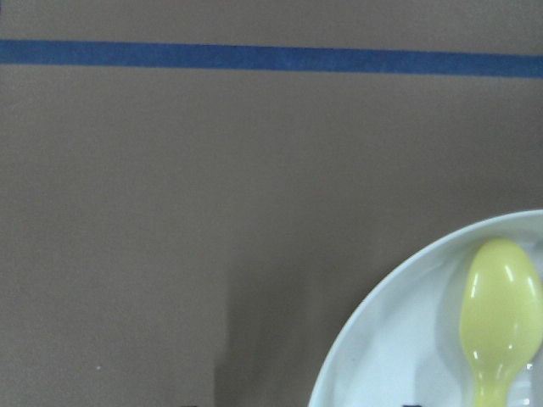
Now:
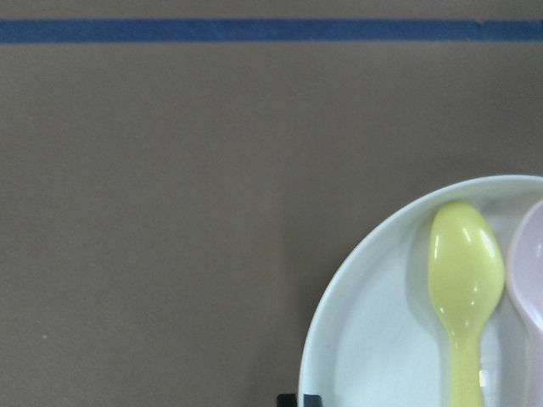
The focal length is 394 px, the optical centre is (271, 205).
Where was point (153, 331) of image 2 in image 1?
[202, 362]
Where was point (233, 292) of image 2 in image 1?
[287, 327]
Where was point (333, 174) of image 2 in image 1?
[397, 210]
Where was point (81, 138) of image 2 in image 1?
[144, 161]
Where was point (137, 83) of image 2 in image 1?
[202, 108]
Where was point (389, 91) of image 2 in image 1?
[460, 127]
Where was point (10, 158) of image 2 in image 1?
[72, 178]
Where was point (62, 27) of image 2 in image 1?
[132, 50]
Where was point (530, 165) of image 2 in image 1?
out of view
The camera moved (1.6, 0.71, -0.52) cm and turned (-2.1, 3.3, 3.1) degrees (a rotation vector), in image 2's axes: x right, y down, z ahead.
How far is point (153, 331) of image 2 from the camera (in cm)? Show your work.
Same point in image 1: (202, 362)
Lens distortion: small
With the camera's turn undone = (202, 362) rotated by (2.1, -3.3, -3.1) degrees = (188, 351)
Disparity in x = 188 - 153 = 35 px
Pixels from centre = 188 - 271 = -83 px
Depth = (focal length * move right - pixels from centre * move ahead) / disparity = (394 * 1.6 - (-83) * (-0.52)) / 35 = (630.4 - 43.16) / 35 = 587.24 / 35 = 16.8 cm
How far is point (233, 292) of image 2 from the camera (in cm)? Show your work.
Same point in image 1: (287, 327)
Lens distortion: small
With the camera's turn undone = (287, 327) rotated by (2.1, -3.3, -3.1) degrees = (270, 311)
Disparity in x = 270 - 233 = 37 px
Pixels from centre = 270 - 271 = -1 px
Depth = (focal length * move right - pixels from centre * move ahead) / disparity = (394 * 1.6 - (-1) * (-0.52)) / 37 = (630.4 - 0.52) / 37 = 629.88 / 37 = 17.0 cm
